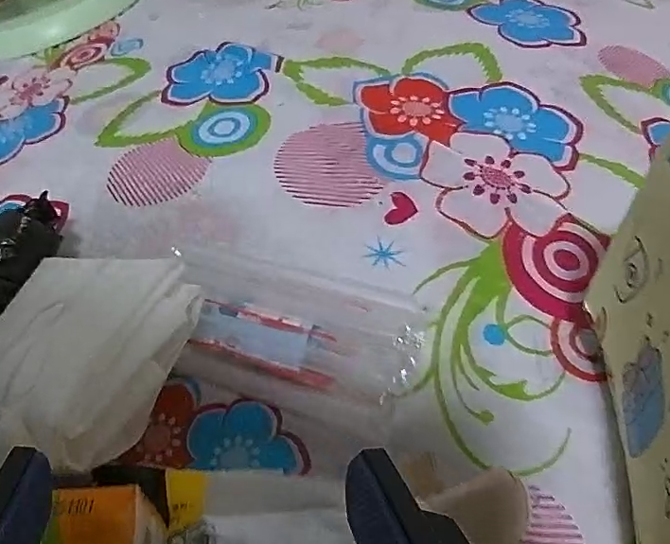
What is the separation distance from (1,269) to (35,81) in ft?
0.763

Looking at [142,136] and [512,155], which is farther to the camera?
[142,136]

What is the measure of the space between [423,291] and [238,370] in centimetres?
7.4

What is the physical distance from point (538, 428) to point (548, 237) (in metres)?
0.085

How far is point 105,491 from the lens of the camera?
11.5cm

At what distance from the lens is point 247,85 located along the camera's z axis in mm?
325

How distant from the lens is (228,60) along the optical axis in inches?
13.65

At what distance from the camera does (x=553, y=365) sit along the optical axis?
18.9 cm

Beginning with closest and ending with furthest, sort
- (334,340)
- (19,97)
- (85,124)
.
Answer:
(334,340), (85,124), (19,97)

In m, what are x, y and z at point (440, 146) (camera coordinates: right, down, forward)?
(0.051, -0.059, 0.270)

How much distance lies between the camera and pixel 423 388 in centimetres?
18.6

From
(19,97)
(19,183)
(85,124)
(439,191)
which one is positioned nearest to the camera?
(439,191)

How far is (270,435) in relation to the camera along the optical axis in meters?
0.177

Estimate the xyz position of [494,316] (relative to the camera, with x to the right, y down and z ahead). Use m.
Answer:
(0.058, 0.015, 0.204)

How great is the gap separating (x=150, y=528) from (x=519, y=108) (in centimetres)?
26.6

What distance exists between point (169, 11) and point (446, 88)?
24.9 cm

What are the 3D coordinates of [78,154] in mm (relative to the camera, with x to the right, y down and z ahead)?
(-138, -67, 293)

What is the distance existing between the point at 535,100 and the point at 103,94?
25.9cm

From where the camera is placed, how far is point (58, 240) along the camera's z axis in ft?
0.715

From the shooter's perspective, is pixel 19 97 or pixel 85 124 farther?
pixel 19 97

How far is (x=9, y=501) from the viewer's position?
8.2cm

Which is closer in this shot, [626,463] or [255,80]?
[626,463]

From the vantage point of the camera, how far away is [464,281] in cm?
21.6
